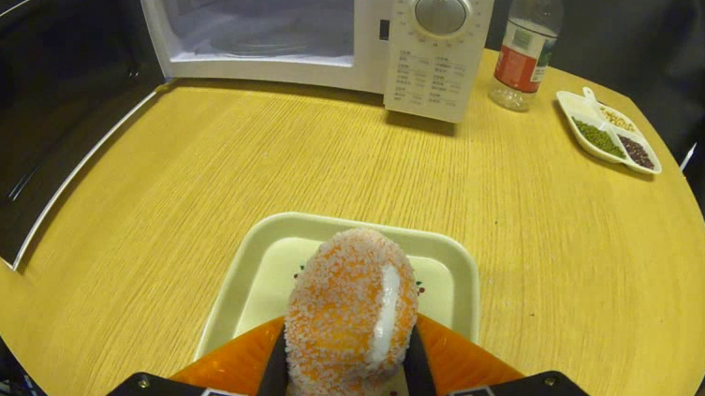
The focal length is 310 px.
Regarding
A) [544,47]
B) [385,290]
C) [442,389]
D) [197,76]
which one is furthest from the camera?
[197,76]

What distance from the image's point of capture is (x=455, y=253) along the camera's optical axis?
7.18 inches

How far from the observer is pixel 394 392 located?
0.131m

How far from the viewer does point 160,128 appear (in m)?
0.288

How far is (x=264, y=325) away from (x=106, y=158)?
11.87 inches

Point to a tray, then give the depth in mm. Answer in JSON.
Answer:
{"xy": [268, 265], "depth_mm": 186}

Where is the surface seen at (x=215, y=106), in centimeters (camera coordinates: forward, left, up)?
(31.2, 16.1, 12.3)

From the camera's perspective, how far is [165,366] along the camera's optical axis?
5.22 inches

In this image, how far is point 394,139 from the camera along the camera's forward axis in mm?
271

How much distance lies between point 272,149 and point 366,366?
218 mm

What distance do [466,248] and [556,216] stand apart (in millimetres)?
98

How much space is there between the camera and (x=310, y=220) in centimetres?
19.4

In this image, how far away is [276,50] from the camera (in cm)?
31.4

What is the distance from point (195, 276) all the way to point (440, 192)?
0.196 meters

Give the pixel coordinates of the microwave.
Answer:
(325,12)

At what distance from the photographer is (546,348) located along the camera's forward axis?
0.465ft

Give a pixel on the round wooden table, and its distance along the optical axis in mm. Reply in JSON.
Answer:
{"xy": [549, 227], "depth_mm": 206}

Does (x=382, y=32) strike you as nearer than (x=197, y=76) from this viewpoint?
Yes

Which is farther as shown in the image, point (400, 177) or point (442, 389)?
point (400, 177)

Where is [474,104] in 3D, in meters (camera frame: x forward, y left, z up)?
(0.319, -0.145, 0.125)

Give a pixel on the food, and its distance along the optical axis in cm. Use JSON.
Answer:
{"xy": [350, 315], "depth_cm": 11.1}
